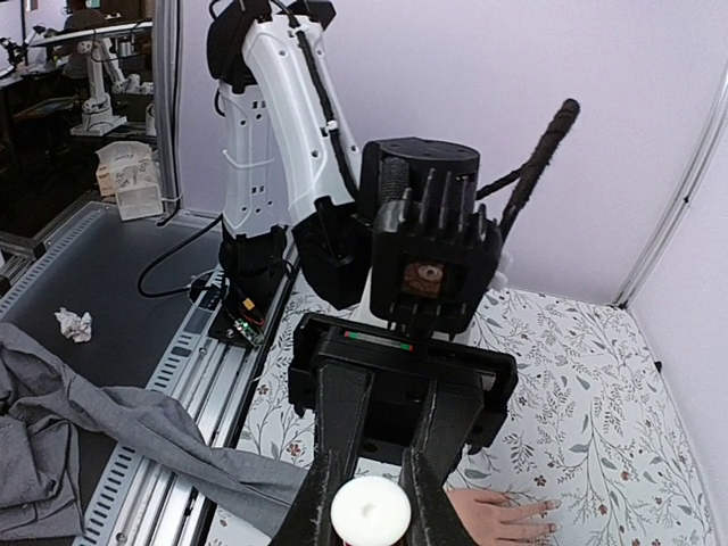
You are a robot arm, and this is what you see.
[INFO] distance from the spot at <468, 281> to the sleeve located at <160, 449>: 37 cm
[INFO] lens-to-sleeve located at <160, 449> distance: 32 cm
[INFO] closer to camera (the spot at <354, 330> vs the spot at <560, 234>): The spot at <354, 330>
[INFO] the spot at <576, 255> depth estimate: 73 cm
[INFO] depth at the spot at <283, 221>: 47 cm
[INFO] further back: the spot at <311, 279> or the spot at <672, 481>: The spot at <672, 481>
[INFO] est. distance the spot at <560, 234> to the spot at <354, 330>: 68 cm
